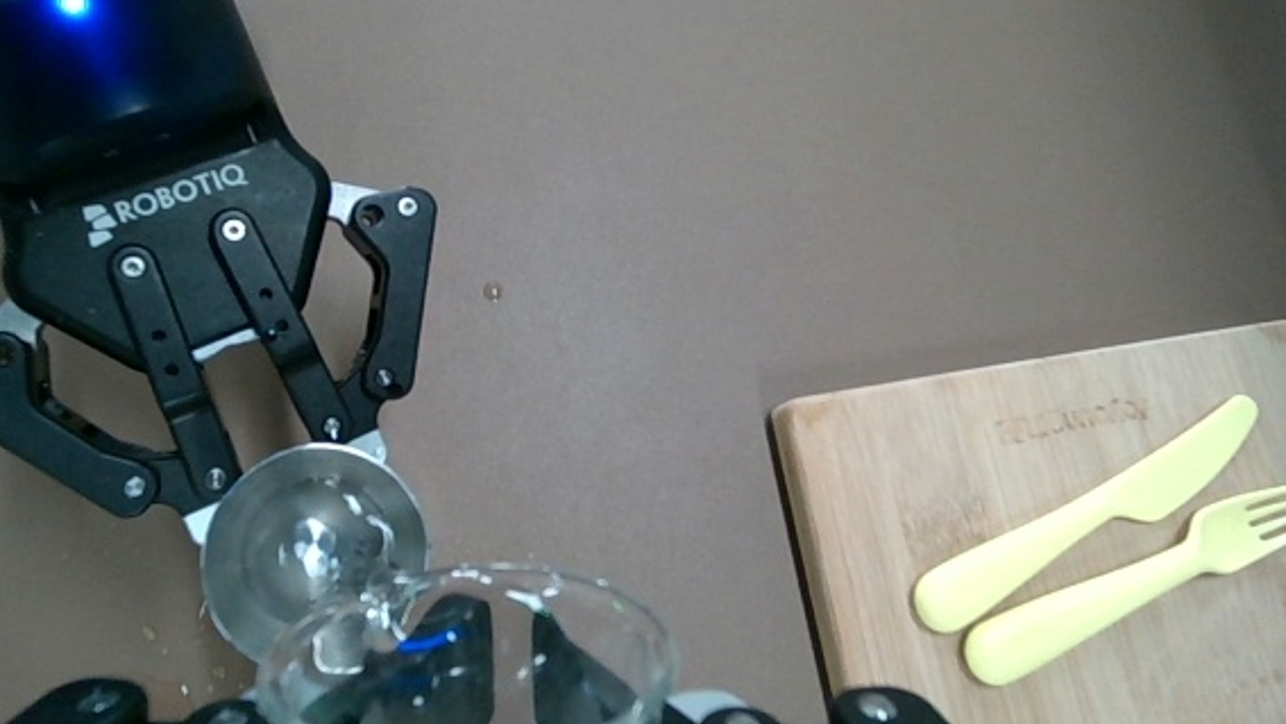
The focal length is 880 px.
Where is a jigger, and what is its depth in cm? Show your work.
Position in the image: (309, 548)
Edges: (205, 595), (401, 480)
Apparent size = √((401 - 205)² + (595 - 480)²) = 227 px
Actual size ≈ 4.8 cm
Distance from the camera = focal length × actual size / apparent size = 880 × 4.8 / 227 = 18.6 cm
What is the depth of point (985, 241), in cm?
38.1
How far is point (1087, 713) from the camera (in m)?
0.318
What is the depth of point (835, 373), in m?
0.356
